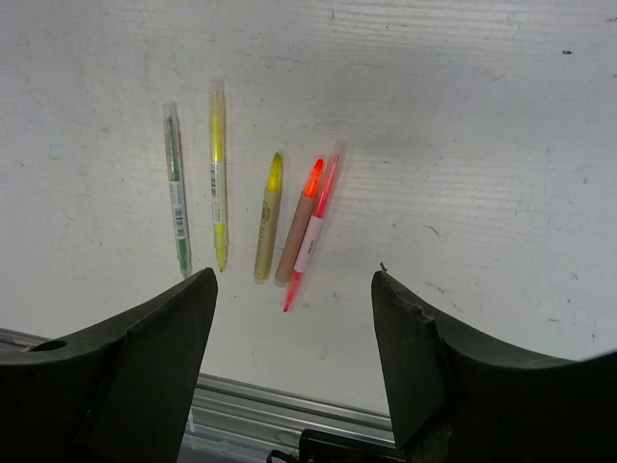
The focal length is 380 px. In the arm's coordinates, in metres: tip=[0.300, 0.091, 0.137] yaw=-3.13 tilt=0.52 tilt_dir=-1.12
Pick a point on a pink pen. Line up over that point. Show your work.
Pink pen: pixel (311, 235)
Going straight down, the gripper lands at: (343, 189)
Error right in the image ≈ -0.020 m
Error up in the image ≈ -0.035 m
Image right, in the arm's axes = (cos(yaw), sin(yaw)) = (cos(-3.13), sin(-3.13)) = (-1.000, -0.012)
Image up, in the arm's axes = (-sin(yaw), cos(yaw)) = (0.012, -1.000)
Move = error right * image right + error up * image up = -0.020 * (-1.000, -0.012) + (-0.035) * (0.012, -1.000) = (0.020, 0.035) m
Target = tip + move = (0.300, 0.091) + (0.020, 0.035) = (0.320, 0.126) m
Length of the move = sqrt(0.020^2 + 0.035^2) = 0.040 m
Already lined up (within 0.02 m)? 0.040 >= 0.02, so no
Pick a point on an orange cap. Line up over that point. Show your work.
Orange cap: pixel (309, 192)
Going straight down, the gripper lands at: (343, 189)
Error right in the image ≈ -0.021 m
Error up in the image ≈ -0.002 m
Image right, in the arm's axes = (cos(yaw), sin(yaw)) = (cos(-3.13), sin(-3.13)) = (-1.000, -0.012)
Image up, in the arm's axes = (-sin(yaw), cos(yaw)) = (0.012, -1.000)
Move = error right * image right + error up * image up = -0.021 * (-1.000, -0.012) + (-0.002) * (0.012, -1.000) = (0.021, 0.002) m
Target = tip + move = (0.300, 0.091) + (0.021, 0.002) = (0.321, 0.093) m
Length of the move = sqrt(0.021^2 + 0.002^2) = 0.021 m
Already lined up (within 0.02 m)? 0.021 >= 0.02, so no
